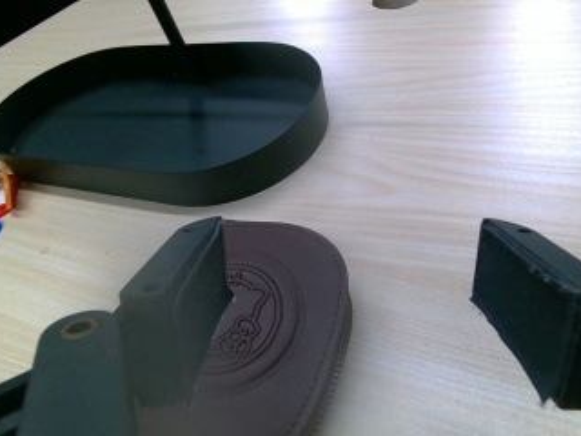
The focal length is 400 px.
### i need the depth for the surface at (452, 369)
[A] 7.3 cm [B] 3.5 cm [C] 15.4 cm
C

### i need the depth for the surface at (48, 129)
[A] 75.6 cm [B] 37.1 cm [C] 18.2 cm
B

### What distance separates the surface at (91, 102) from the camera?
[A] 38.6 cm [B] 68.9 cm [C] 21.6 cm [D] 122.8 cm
A

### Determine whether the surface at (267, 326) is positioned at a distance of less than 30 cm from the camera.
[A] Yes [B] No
A

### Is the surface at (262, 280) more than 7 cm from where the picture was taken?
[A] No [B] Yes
B

